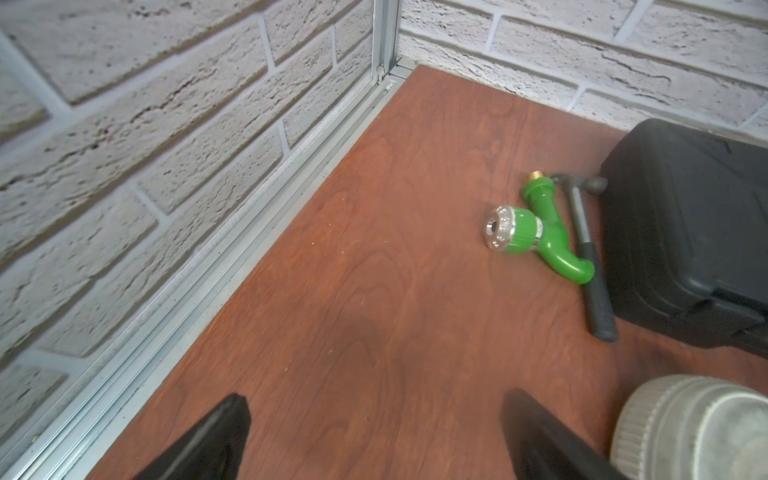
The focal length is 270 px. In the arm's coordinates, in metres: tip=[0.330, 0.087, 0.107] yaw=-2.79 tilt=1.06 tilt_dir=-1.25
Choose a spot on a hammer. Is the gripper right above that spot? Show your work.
Hammer: pixel (574, 182)
Where the gripper would land: (369, 419)
Error right in the picture ≈ 0.218 m
Error up in the picture ≈ 0.205 m
Picture right, in the arm's axes = (cos(yaw), sin(yaw)) = (cos(-2.79), sin(-2.79)) = (-0.939, -0.344)
Picture up, in the arm's axes = (-sin(yaw), cos(yaw)) = (0.344, -0.939)
Move = error right × picture right + error up × picture up = 0.218 × (-0.939, -0.344) + 0.205 × (0.344, -0.939) = (-0.134, -0.267) m
New position = tip + move = (0.330, 0.087) + (-0.134, -0.267) = (0.196, -0.180) m
Length of the move = √((-0.134)² + (-0.267)²) = 0.299 m
Lined up (within 0.02 m)? 0.299 ≥ 0.02, so no
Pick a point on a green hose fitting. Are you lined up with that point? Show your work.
Green hose fitting: pixel (518, 229)
Where the gripper would land: (369, 419)
Error right in the picture ≈ 0.124 m
Error up in the picture ≈ 0.129 m
Picture right, in the arm's axes = (cos(yaw), sin(yaw)) = (cos(-2.79), sin(-2.79)) = (-0.939, -0.344)
Picture up, in the arm's axes = (-sin(yaw), cos(yaw)) = (0.344, -0.939)
Move = error right × picture right + error up × picture up = 0.124 × (-0.939, -0.344) + 0.129 × (0.344, -0.939) = (-0.072, -0.164) m
New position = tip + move = (0.330, 0.087) + (-0.072, -0.164) = (0.258, -0.077) m
Length of the move = √((-0.072)² + (-0.164)²) = 0.179 m
Lined up (within 0.02 m)? 0.179 ≥ 0.02, so no
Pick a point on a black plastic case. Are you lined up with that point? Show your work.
Black plastic case: pixel (684, 201)
Where the gripper would land: (369, 419)
Error right in the picture ≈ 0.239 m
Error up in the picture ≈ 0.133 m
Picture right, in the arm's axes = (cos(yaw), sin(yaw)) = (cos(-2.79), sin(-2.79)) = (-0.939, -0.344)
Picture up, in the arm's axes = (-sin(yaw), cos(yaw)) = (0.344, -0.939)
Move = error right × picture right + error up × picture up = 0.239 × (-0.939, -0.344) + 0.133 × (0.344, -0.939) = (-0.179, -0.207) m
New position = tip + move = (0.330, 0.087) + (-0.179, -0.207) = (0.151, -0.120) m
Length of the move = √((-0.179)² + (-0.207)²) = 0.274 m
Lined up (within 0.02 m)? 0.274 ≥ 0.02, so no
